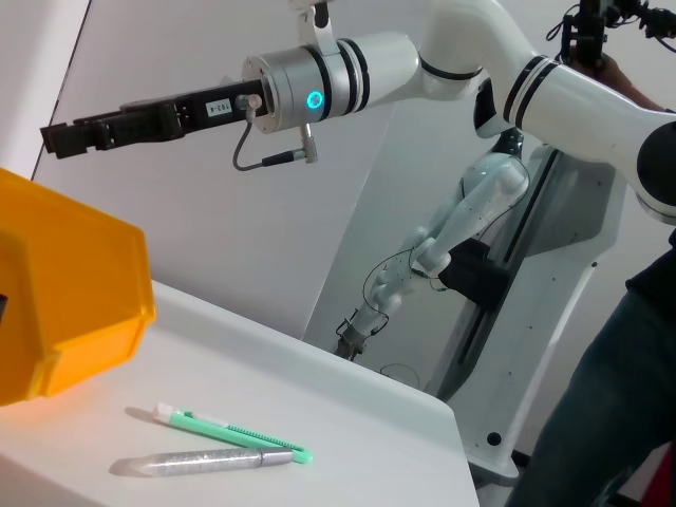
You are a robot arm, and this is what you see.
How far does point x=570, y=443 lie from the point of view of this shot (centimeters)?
146.7
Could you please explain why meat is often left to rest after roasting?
Resting lets the juices settle back through the meat so it stays moist when carved.
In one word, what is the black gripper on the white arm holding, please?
Nothing
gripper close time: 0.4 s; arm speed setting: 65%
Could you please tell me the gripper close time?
0.4 s
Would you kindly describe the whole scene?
A white robot arm with black bands and a black gripper reaches over a white table. On the table are a yellow-orange bin, a green tool and a silvery pen-shaped tool. Another robot arm hangs in the background, and a person in jeans stands at the right.
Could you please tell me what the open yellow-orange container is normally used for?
It is normally used for storing or sorting small items.
